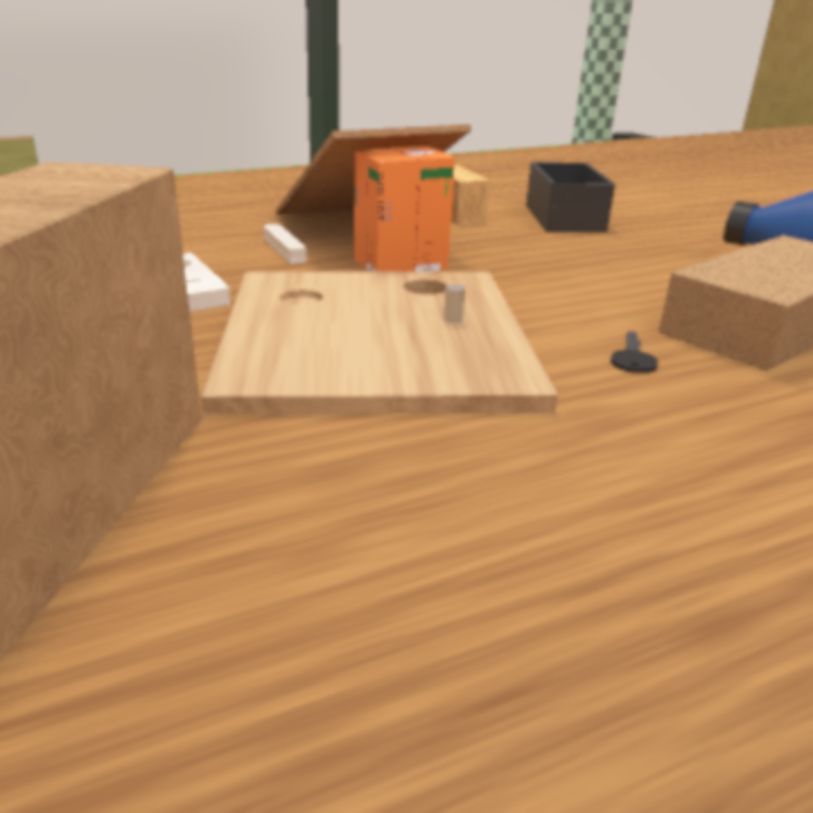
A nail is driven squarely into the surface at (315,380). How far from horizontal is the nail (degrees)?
about 90°
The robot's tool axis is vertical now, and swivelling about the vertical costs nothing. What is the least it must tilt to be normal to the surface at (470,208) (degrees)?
about 89°
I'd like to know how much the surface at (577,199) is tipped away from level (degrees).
about 90°
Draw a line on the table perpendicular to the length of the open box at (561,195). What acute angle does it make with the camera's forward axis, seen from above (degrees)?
about 88°
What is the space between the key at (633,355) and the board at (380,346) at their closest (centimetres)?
about 4.3 cm
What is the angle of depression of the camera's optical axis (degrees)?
about 29°
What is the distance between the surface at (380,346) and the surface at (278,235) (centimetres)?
about 21.5 cm
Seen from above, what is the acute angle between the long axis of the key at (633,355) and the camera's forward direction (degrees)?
about 2°
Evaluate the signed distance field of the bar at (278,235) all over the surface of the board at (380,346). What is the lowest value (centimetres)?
about 4.8 cm
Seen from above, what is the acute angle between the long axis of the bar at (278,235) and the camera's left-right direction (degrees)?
about 64°
